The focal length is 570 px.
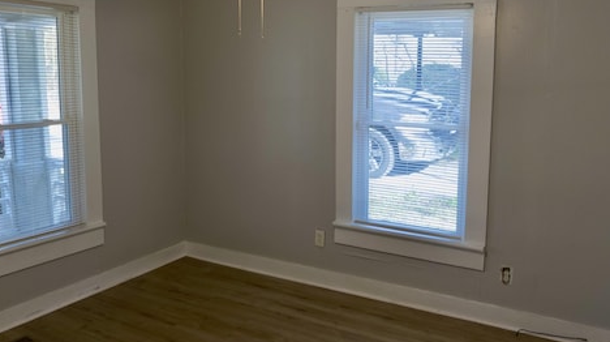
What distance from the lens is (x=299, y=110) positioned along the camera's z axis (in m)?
4.04

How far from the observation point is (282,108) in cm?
412

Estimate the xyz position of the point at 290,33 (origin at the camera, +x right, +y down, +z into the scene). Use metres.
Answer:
(-0.11, -0.98, 3.98)

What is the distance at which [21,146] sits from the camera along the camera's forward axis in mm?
3495

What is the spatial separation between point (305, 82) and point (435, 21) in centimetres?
101

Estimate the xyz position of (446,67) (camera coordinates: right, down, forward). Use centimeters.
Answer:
(87, -64, 347)

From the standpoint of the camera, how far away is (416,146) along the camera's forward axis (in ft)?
12.0

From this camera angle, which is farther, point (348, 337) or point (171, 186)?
point (171, 186)

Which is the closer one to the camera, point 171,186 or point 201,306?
point 201,306

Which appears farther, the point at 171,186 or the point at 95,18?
the point at 171,186

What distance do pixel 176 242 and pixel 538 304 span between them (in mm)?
2779

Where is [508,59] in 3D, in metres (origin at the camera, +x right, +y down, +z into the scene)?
(1.19, -0.65, 3.29)

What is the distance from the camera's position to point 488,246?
11.5ft

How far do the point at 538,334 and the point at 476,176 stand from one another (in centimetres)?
100

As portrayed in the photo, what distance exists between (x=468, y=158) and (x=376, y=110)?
69cm

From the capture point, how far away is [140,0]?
4061 mm

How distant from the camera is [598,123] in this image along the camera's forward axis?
10.2 ft

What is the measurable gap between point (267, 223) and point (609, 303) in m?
2.31

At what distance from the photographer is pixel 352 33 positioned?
3709 mm

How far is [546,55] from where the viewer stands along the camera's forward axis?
10.5ft

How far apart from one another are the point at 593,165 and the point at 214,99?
2.69 meters
